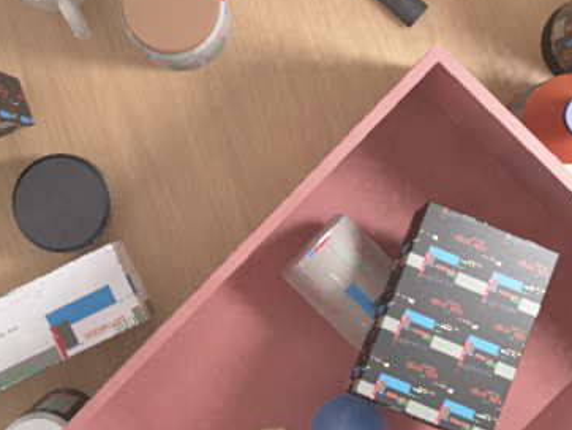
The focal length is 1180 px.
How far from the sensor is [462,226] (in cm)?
91.1

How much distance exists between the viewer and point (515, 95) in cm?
102.5

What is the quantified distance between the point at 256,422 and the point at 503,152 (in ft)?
1.04

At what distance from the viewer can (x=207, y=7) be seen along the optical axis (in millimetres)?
911

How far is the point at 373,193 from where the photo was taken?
1031mm

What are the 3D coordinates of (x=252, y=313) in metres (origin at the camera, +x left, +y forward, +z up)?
(0.030, 1.034, -0.087)

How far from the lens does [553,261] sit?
91.2 centimetres

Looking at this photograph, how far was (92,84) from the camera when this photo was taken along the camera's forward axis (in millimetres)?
1031

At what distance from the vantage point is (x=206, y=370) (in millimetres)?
1035

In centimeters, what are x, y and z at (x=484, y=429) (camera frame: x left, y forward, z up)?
(-15.0, 89.0, -16.2)

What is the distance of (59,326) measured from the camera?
3.187 ft

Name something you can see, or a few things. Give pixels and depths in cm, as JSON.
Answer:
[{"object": "box", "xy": [452, 323], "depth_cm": 90.0}]
